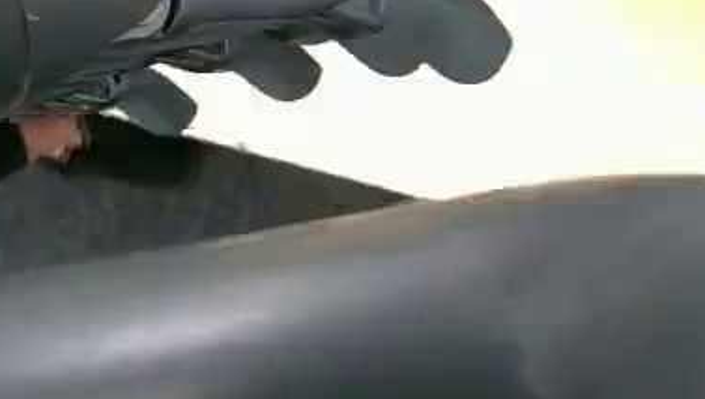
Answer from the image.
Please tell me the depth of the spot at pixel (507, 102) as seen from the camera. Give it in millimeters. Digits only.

433

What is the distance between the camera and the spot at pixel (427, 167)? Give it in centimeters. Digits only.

44.0

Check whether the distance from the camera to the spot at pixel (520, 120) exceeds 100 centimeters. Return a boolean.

false

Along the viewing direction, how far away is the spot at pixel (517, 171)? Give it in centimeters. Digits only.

42.7

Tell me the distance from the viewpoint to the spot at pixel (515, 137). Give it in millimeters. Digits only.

430

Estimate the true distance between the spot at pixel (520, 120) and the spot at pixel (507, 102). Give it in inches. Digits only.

0.5

